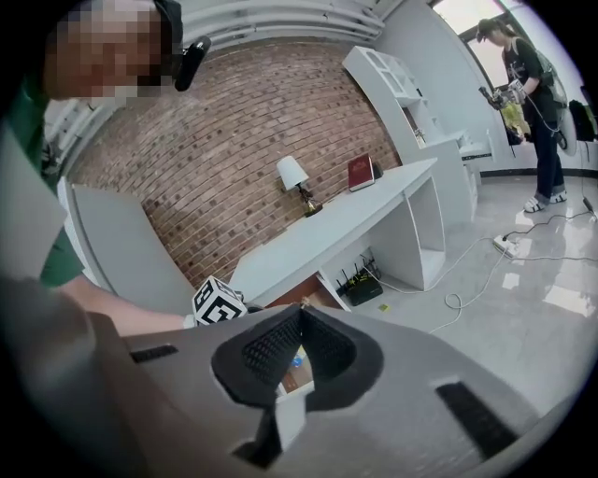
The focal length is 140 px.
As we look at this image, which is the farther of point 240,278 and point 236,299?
point 240,278

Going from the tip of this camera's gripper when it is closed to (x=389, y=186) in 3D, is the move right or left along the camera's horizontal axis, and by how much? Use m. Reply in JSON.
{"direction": "right", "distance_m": 0.408}

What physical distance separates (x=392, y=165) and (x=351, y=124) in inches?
23.11

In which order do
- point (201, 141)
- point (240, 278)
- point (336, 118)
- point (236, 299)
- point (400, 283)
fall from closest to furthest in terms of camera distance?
point (236, 299), point (240, 278), point (201, 141), point (400, 283), point (336, 118)

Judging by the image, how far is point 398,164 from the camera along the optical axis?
48.42 inches

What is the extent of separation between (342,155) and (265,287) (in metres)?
1.115

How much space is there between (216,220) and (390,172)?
118.0 cm

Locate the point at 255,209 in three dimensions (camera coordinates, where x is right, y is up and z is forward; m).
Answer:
(-0.305, 0.170, 0.900)

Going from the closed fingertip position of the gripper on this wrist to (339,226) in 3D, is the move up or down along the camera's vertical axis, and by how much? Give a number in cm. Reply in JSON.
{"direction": "up", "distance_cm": 8.4}

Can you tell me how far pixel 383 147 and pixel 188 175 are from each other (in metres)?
1.671

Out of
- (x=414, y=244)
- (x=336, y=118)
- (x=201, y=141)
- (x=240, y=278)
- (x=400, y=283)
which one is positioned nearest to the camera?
(x=240, y=278)

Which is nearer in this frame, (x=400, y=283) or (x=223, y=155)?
(x=223, y=155)

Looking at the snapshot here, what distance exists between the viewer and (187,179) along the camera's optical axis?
29.03 inches

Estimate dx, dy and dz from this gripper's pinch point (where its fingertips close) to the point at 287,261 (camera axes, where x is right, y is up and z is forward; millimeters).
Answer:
(-40, -35, 350)

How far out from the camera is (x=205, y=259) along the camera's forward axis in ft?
2.744

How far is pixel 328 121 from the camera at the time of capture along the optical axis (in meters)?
0.956

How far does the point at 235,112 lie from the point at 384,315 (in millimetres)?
1703

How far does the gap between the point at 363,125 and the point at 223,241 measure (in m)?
1.528

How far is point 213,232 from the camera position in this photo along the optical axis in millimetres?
835

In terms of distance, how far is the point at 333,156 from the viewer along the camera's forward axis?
1008 mm

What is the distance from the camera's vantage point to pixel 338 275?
1.064 m

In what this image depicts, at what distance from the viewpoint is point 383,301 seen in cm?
84.7

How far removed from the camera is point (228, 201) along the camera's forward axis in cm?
84.1

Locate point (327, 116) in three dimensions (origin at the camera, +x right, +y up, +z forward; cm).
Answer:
(21.3, 98.0, 94.6)

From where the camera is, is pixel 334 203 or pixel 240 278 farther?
pixel 334 203

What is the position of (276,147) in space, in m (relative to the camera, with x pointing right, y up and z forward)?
(-0.177, 0.606, 0.879)

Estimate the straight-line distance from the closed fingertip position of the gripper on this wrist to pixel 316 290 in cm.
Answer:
49.5
